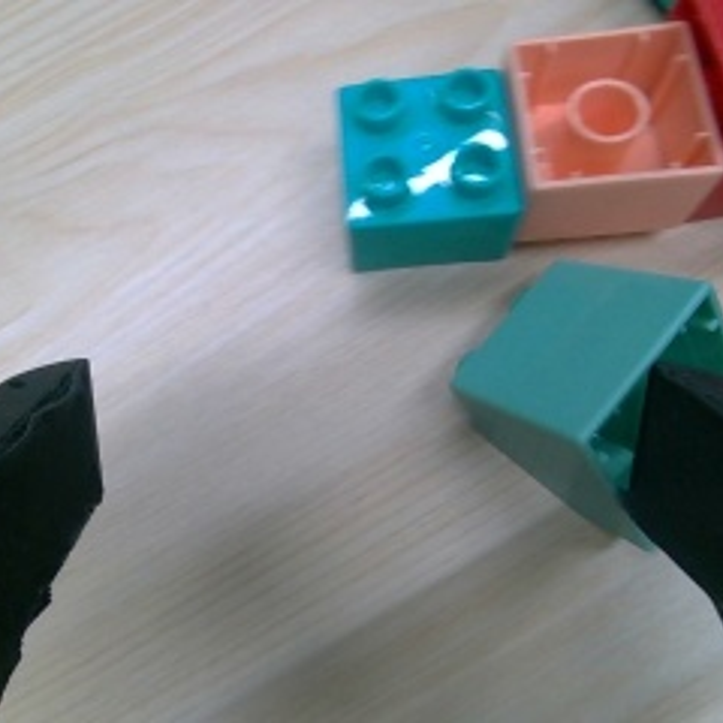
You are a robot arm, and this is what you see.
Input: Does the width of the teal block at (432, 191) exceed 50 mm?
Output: no
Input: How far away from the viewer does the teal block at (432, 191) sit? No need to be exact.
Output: 119 mm
